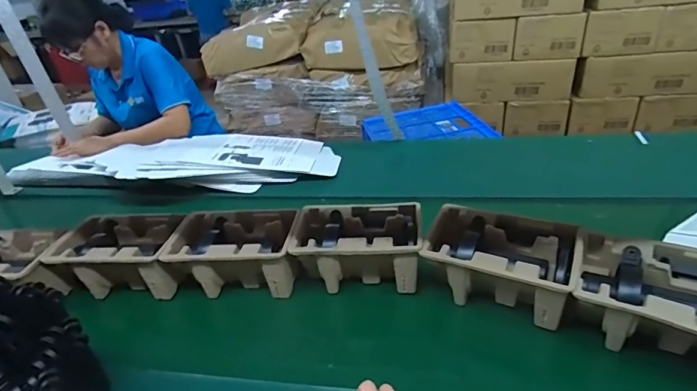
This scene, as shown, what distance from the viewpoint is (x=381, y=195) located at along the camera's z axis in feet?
3.444

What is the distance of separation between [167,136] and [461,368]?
3.862 ft

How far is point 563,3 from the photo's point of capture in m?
1.625

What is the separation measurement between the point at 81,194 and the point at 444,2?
6.026ft

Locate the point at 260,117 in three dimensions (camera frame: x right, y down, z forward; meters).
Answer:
(-0.466, -0.412, 2.166)

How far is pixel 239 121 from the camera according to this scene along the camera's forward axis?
2.219m

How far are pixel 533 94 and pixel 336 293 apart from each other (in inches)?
59.19

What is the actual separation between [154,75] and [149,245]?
83.5cm

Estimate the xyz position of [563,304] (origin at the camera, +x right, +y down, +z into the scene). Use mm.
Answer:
(302, 154, 578)

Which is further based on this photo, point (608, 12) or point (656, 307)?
point (608, 12)

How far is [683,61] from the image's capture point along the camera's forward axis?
65.28 inches

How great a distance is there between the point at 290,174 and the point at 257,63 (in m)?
1.153

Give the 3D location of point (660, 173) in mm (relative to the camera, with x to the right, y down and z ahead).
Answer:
(825, -58, 1086)

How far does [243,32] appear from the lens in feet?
6.607

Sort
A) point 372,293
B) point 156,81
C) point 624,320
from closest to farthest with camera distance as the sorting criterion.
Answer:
point 624,320 < point 372,293 < point 156,81

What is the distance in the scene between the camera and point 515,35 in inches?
67.85

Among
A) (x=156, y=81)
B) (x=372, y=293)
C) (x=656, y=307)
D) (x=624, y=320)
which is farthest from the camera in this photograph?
(x=156, y=81)

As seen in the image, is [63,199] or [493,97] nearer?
[63,199]

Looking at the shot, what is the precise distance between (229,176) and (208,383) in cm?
62.6

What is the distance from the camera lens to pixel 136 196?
1.286m

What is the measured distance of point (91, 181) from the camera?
1.243 meters

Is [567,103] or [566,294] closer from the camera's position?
[566,294]

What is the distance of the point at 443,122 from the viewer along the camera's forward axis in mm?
1628
